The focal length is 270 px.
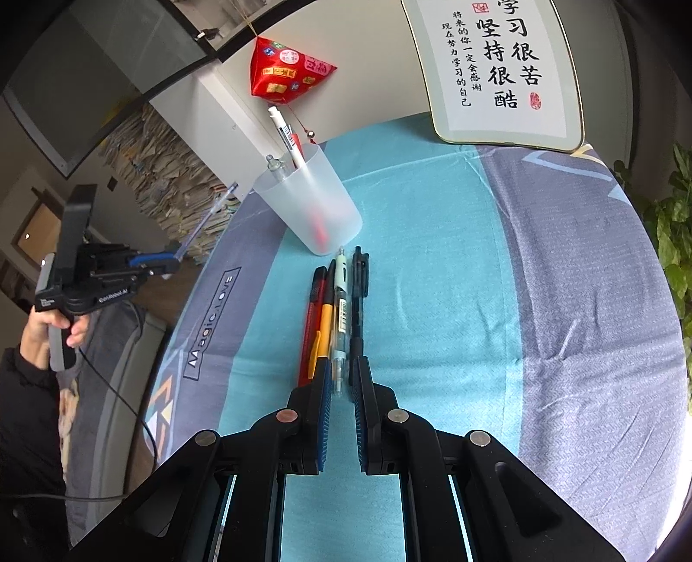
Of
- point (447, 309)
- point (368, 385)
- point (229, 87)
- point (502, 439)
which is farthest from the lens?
point (229, 87)

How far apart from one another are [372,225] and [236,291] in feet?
0.611

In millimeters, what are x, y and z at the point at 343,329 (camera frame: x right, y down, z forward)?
(0, 27, 208)

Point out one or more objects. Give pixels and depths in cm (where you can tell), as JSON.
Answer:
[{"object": "clear pen", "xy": [207, 215]}, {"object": "frosted cup", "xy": [312, 207], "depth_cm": 22.7}, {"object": "round table", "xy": [583, 302]}, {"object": "framed calligraphy panel", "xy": [497, 73]}, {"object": "plant", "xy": [670, 233]}]

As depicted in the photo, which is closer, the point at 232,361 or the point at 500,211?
the point at 500,211

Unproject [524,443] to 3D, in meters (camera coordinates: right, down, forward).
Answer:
(0.104, 0.086, 0.109)

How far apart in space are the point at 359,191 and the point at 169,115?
77.2 centimetres

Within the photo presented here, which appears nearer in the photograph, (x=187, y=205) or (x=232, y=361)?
(x=232, y=361)

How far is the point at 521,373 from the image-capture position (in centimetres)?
13.1

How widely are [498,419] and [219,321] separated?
12.00 inches

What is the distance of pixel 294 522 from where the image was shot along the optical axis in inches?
5.52

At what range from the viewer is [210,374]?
262mm

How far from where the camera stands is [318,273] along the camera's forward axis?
25.3cm

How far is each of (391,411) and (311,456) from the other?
30 millimetres

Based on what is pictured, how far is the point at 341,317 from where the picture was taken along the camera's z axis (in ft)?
0.698

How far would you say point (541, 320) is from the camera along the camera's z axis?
14.1 centimetres

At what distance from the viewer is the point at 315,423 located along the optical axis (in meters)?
0.077

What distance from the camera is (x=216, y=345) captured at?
282mm
